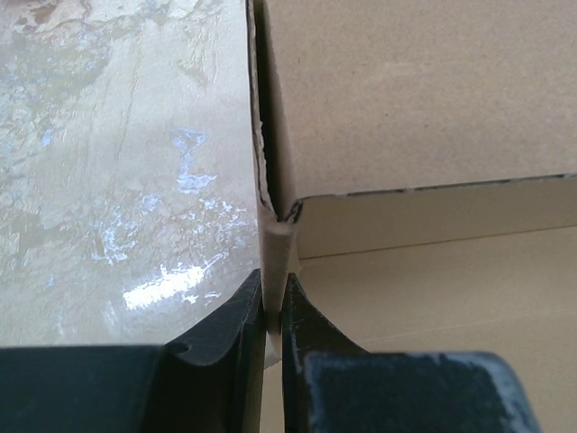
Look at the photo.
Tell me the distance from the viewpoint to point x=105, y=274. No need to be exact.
Somewhere near 11 inches.
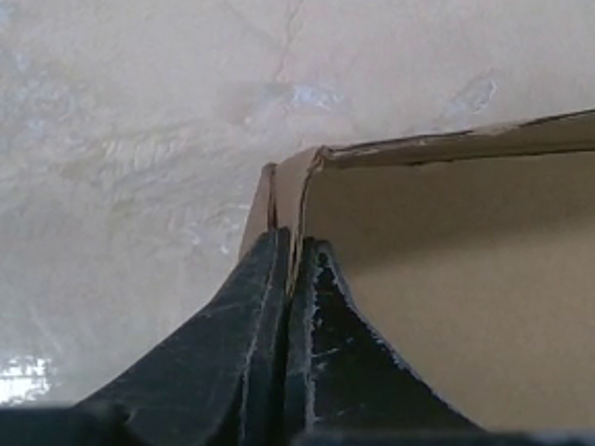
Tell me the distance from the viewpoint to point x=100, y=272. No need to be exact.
Somewhere near 13 inches.
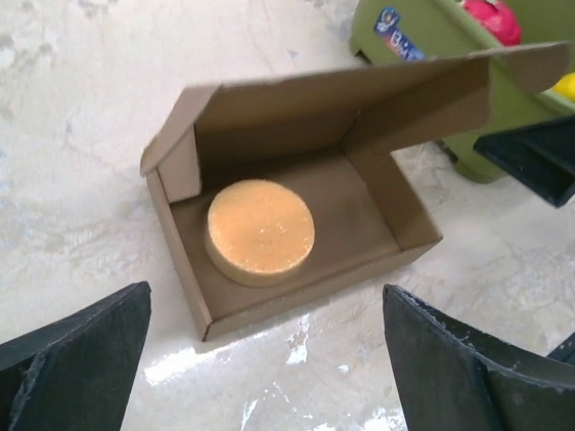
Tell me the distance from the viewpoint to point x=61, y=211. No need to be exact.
Somewhere near 15 inches.
